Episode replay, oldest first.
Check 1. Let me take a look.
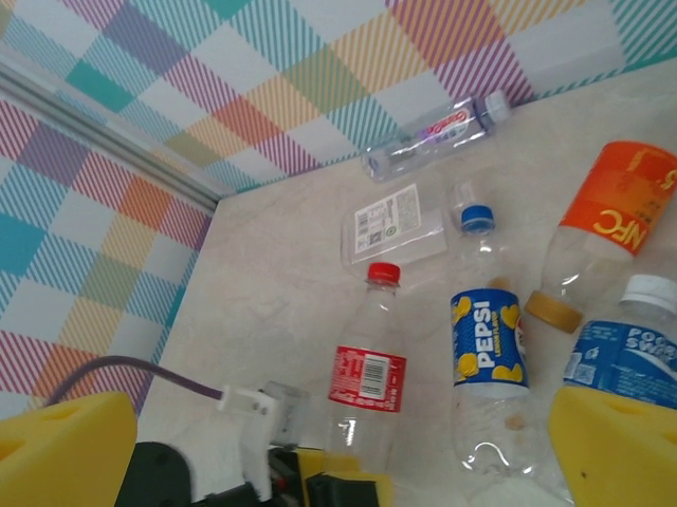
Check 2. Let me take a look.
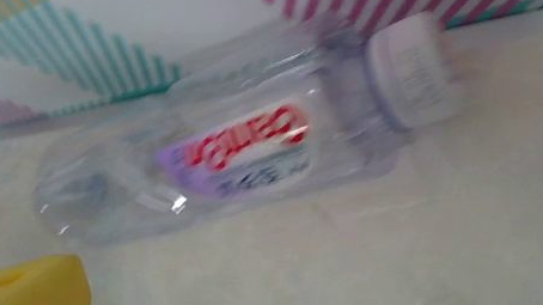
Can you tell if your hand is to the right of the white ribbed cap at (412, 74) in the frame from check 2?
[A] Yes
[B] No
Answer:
B
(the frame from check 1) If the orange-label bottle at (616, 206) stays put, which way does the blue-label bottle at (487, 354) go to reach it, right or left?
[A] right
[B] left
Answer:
A
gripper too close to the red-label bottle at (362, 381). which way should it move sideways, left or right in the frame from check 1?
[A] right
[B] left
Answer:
B
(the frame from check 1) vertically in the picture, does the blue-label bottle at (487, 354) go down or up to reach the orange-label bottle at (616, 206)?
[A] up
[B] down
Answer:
A
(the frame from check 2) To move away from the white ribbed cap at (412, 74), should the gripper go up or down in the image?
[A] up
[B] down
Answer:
B
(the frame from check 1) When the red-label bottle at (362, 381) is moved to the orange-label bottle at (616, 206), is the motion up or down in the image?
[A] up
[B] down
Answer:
A
